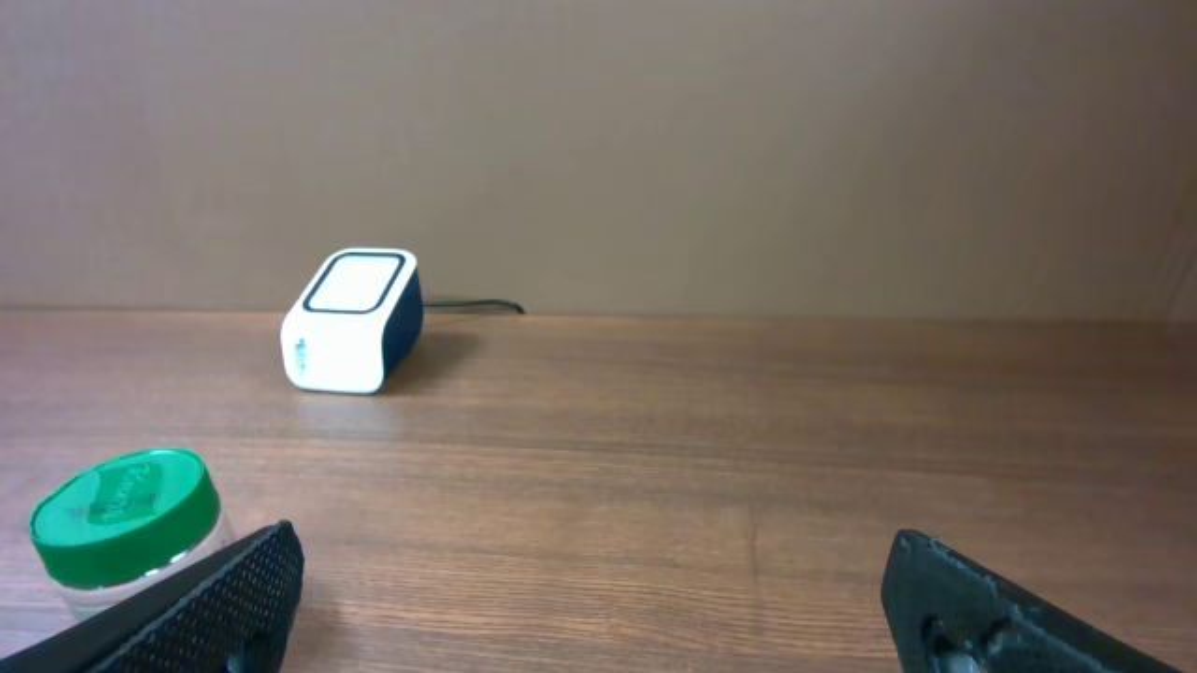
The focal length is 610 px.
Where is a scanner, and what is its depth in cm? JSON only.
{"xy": [350, 322], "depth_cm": 48.6}
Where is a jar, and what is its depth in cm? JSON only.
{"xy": [115, 528], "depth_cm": 24.8}
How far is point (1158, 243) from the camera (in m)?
0.556
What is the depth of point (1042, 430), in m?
0.435
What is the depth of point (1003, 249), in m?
0.570
